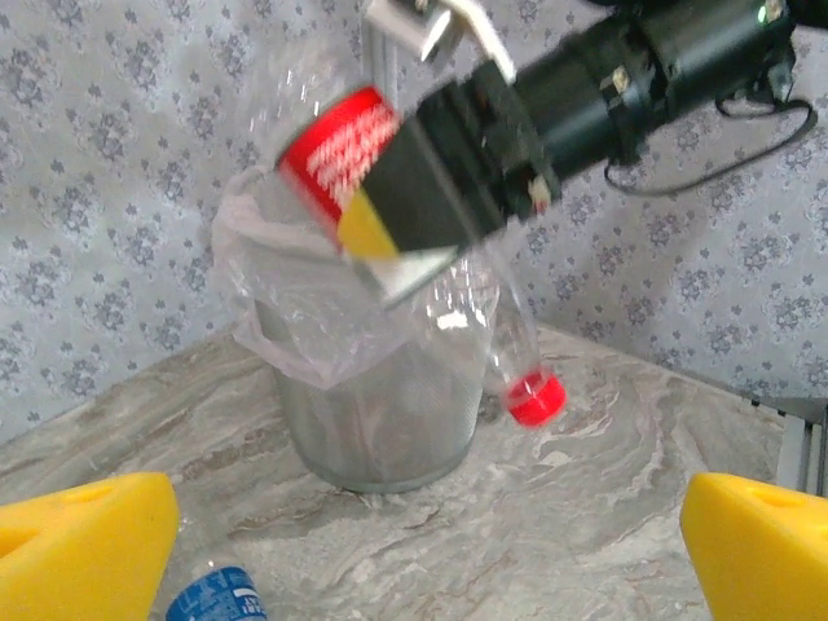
<question>Can you confirm the jaws are lined up with the red label to within 2.9 cm? True or false?</question>
<answer>false</answer>
<question>Would moving the gripper 7.5 cm in its pointing direction leave it still before the red label? True or false?</question>
<answer>true</answer>
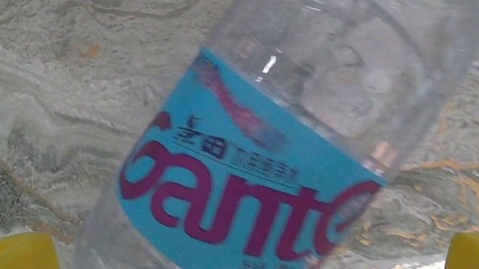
<question>Would moving the gripper 4 cm in its pointing direction leave it still before the bottle? True or false?</question>
<answer>false</answer>
